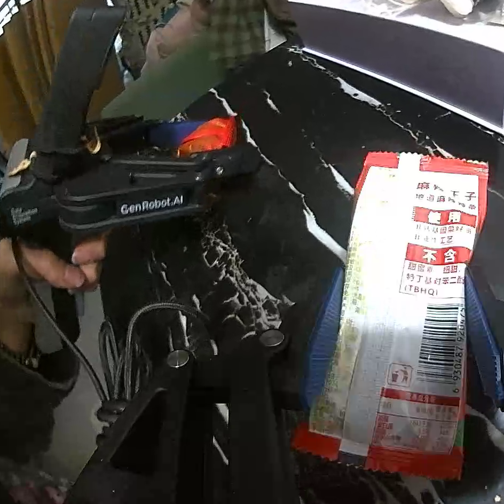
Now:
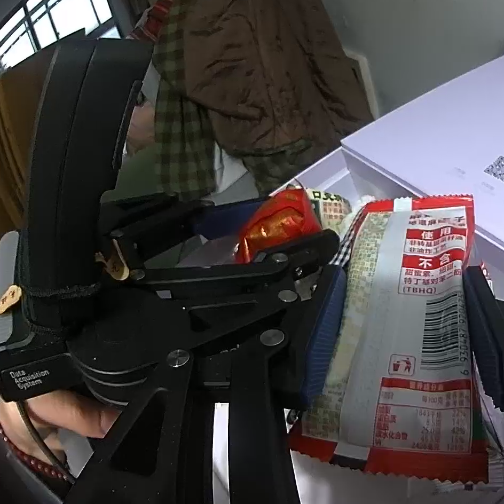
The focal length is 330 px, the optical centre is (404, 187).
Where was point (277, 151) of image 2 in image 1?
hidden
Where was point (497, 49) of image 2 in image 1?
out of view
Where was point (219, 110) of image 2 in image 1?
out of view
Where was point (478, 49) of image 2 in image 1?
out of view
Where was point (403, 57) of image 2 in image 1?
out of view
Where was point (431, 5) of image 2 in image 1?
out of view
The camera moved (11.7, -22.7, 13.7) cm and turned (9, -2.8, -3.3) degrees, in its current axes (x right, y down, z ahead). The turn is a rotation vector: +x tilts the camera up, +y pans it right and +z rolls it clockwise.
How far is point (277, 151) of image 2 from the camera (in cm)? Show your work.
Match in image 1: hidden, so can't triangulate
Depth: about 66.3 cm
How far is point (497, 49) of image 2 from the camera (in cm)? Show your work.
Match in image 1: out of view, so can't triangulate
Depth: about 41.4 cm
